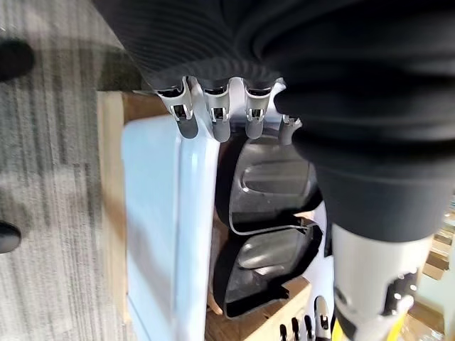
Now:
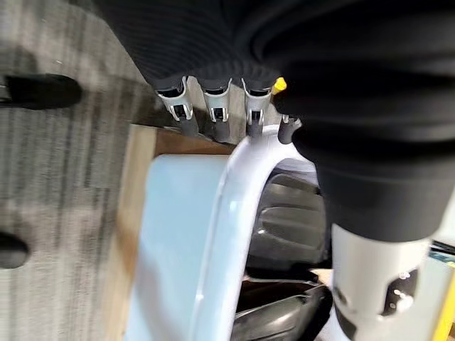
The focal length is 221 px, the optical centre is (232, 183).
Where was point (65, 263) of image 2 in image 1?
[59, 240]
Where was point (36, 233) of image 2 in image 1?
[24, 215]
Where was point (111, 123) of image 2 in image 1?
[76, 92]
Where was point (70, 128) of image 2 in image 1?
[32, 103]
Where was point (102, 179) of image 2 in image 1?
[79, 154]
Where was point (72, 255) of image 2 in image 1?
[65, 231]
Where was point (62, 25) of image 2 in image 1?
out of view
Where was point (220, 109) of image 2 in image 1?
on the gripper
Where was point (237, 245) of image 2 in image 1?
[203, 196]
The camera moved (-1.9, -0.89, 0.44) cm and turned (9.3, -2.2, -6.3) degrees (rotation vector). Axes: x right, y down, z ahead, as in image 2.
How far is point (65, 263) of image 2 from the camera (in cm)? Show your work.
In image 1: (59, 240)
Lens distortion: small
With the camera's turn undone = (59, 240) rotated by (-9.3, 2.2, 6.3) degrees = (57, 258)
Disparity in x = 57 - 65 = -8 px, too small to triangulate
Depth by eye ≈ 49.7 cm
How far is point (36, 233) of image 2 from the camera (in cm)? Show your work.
In image 1: (24, 215)
Lens distortion: small
With the camera's turn undone = (24, 215) rotated by (-9.3, 2.2, 6.3) degrees = (30, 228)
Disparity in x = 30 - 36 = -6 px, too small to triangulate
Depth by eye ≈ 46.6 cm
